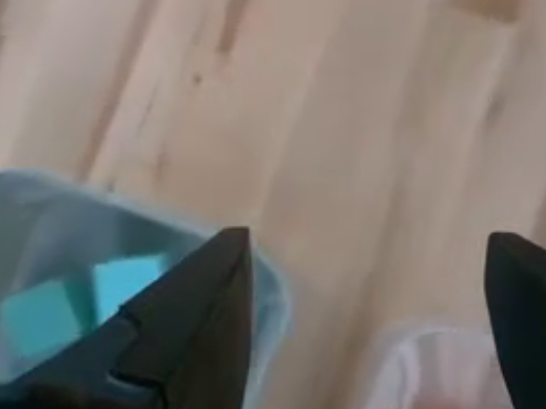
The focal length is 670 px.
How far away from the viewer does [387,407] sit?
35.0 centimetres

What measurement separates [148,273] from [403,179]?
13.6cm

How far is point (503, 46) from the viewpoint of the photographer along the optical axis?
341mm

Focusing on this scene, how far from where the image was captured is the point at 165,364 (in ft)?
0.222

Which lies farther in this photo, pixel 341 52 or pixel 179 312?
pixel 341 52

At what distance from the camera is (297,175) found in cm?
34.8

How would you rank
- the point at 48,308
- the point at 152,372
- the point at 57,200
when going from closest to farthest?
the point at 152,372 < the point at 48,308 < the point at 57,200

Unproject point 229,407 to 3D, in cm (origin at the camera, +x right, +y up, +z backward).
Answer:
(-0.5, -2.6, -9.1)

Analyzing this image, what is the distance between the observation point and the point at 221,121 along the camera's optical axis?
13.70 inches

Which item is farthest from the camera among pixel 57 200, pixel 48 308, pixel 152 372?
pixel 57 200

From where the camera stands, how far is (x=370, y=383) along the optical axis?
1.149 ft

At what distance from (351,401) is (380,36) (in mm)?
189

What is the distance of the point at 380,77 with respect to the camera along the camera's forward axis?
0.344 m

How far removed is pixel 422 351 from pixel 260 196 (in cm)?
11.6

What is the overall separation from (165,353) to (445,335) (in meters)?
0.301

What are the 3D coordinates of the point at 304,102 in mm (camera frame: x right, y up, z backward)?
(17, 53, -346)

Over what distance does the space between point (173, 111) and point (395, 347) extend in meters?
0.167

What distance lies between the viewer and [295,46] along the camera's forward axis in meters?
0.345

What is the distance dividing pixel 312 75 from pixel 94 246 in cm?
14.0

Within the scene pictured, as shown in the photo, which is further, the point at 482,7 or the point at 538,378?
the point at 482,7

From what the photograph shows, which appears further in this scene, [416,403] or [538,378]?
[416,403]

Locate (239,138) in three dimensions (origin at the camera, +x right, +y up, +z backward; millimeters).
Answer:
(-16, 35, -348)

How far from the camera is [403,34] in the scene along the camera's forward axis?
0.342 m
